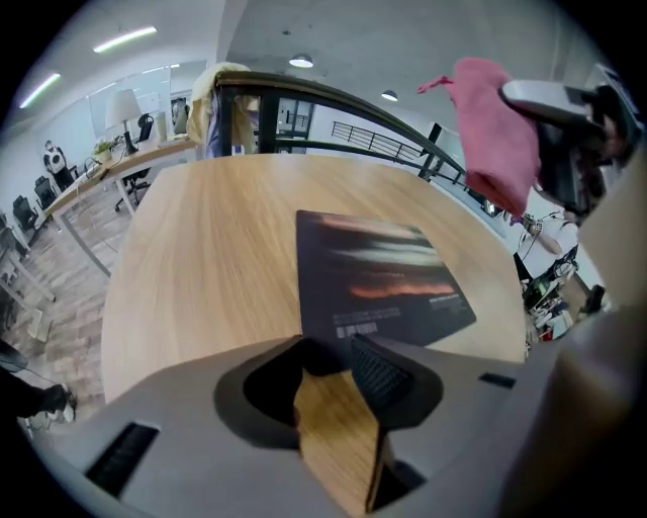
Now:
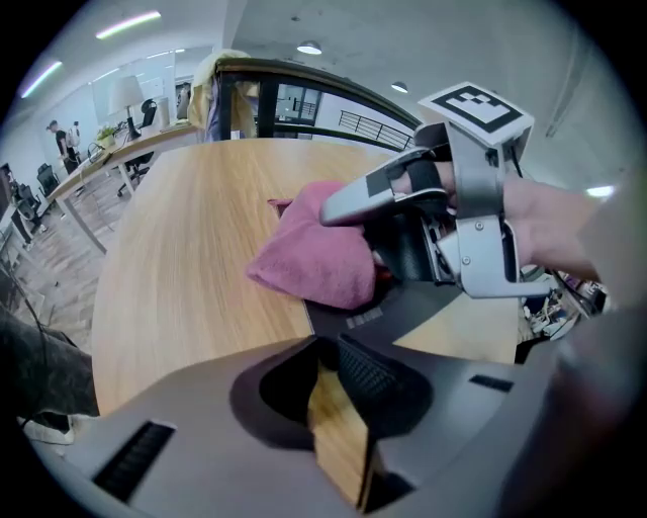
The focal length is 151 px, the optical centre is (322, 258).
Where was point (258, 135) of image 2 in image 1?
[259, 150]
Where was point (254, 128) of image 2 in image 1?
[254, 143]
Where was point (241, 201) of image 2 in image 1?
[256, 225]
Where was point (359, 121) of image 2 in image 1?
[351, 131]
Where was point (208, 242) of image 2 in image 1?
[229, 273]
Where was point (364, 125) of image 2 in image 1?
[356, 135]
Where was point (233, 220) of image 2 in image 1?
[251, 247]
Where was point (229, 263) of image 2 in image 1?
[257, 297]
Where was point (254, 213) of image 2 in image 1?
[273, 239]
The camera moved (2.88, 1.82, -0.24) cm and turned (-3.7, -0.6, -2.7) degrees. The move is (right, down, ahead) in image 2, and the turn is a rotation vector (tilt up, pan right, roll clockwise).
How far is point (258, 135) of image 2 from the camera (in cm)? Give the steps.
In image 1: (259, 150)
Lens distortion: too large to triangulate
Estimated depth ≈ 45.3 cm
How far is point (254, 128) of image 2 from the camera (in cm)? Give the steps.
In image 1: (254, 143)
Lens distortion: too large to triangulate
Estimated depth ≈ 45.0 cm
